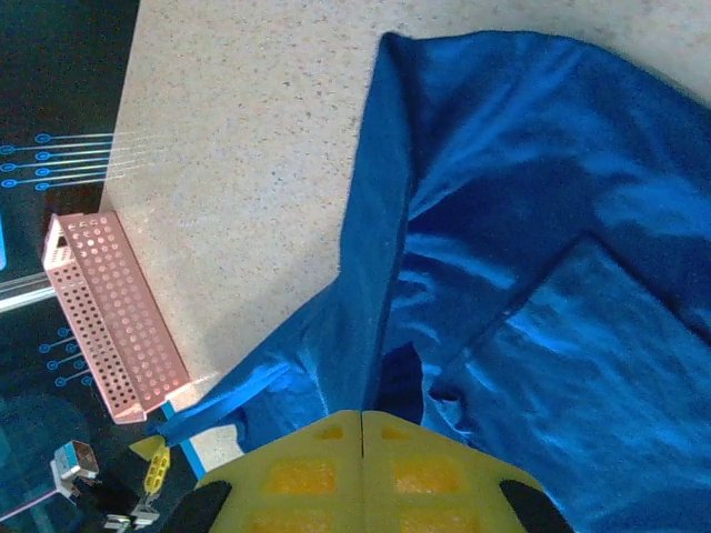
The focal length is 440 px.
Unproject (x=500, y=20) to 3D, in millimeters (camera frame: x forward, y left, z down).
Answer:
(219, -73, -127)

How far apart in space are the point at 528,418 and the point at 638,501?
0.07 metres

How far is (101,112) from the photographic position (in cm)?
55.8

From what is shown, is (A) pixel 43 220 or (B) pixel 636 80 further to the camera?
(A) pixel 43 220

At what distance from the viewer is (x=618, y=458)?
0.795 feet

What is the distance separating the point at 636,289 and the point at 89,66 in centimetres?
57.3

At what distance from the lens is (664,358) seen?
208 millimetres

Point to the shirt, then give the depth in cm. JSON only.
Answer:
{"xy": [511, 222], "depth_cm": 24.5}

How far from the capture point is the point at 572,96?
0.665 feet

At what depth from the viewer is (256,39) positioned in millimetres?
347

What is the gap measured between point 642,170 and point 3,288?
1008mm

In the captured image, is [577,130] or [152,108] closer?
[577,130]

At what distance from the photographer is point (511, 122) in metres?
0.23

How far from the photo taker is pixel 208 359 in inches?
24.23

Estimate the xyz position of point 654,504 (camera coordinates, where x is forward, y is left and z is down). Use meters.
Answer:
(0.235, -0.163, 0.128)

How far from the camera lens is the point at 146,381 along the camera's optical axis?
2.121 ft

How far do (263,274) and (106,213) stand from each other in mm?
399

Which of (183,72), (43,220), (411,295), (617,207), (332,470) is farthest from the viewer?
(43,220)
